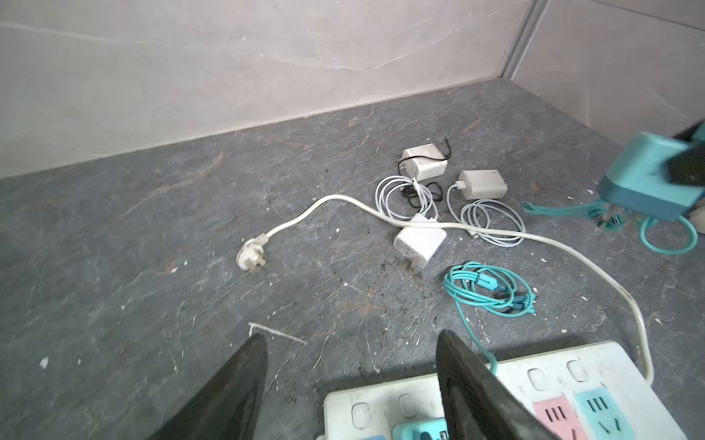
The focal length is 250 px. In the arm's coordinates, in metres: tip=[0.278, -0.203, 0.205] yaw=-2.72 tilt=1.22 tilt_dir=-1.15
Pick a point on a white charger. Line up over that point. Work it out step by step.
White charger: at (417, 242)
Where the gripper would land: (346, 409)
Offset right in the picture ≈ 0.090 m
Offset up in the picture ≈ 0.160 m
Picture right, in the arm's axes = (cos(yaw), sin(yaw)) = (cos(-2.72), sin(-2.72)) = (-0.912, -0.409)
Picture up, in the arm's axes = (-sin(yaw), cos(yaw)) = (0.409, -0.912)
Move = offset right × picture right + offset up × picture up = 0.090 × (-0.912, -0.409) + 0.160 × (0.409, -0.912) = (-0.017, -0.183) m
Goal = tip + move = (0.278, -0.203) + (-0.017, -0.183) = (0.261, -0.386) m
Distance to move = √((-0.017)² + (-0.183)²) = 0.184 m
Lined up to begin with (within 0.02 m)? 0.184 ≥ 0.02, so no
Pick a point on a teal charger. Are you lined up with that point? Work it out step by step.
Teal charger: at (635, 187)
Where the gripper would land: (346, 409)
Offset right in the picture ≈ 0.194 m
Offset up in the picture ≈ 0.095 m
Picture right, in the arm's axes = (cos(yaw), sin(yaw)) = (cos(-2.72), sin(-2.72)) = (-0.912, -0.409)
Picture up, in the arm's axes = (-sin(yaw), cos(yaw)) = (0.409, -0.912)
Move = offset right × picture right + offset up × picture up = 0.194 × (-0.912, -0.409) + 0.095 × (0.409, -0.912) = (-0.138, -0.166) m
Goal = tip + move = (0.278, -0.203) + (-0.138, -0.166) = (0.140, -0.369) m
Distance to move = √((-0.138)² + (-0.166)²) = 0.216 m
Lined up (within 0.02 m)? 0.216 ≥ 0.02, so no
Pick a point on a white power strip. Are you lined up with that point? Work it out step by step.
White power strip: at (569, 371)
Where the gripper would land: (346, 409)
Offset right in the picture ≈ 0.211 m
Offset up in the picture ≈ 0.025 m
Picture right, in the arm's axes = (cos(yaw), sin(yaw)) = (cos(-2.72), sin(-2.72)) = (-0.912, -0.409)
Picture up, in the arm's axes = (-sin(yaw), cos(yaw)) = (0.409, -0.912)
Move = offset right × picture right + offset up × picture up = 0.211 × (-0.912, -0.409) + 0.025 × (0.409, -0.912) = (-0.182, -0.109) m
Goal = tip + move = (0.278, -0.203) + (-0.182, -0.109) = (0.096, -0.312) m
Distance to move = √((-0.182)² + (-0.109)²) = 0.212 m
Lined up (within 0.02 m)? 0.212 ≥ 0.02, so no
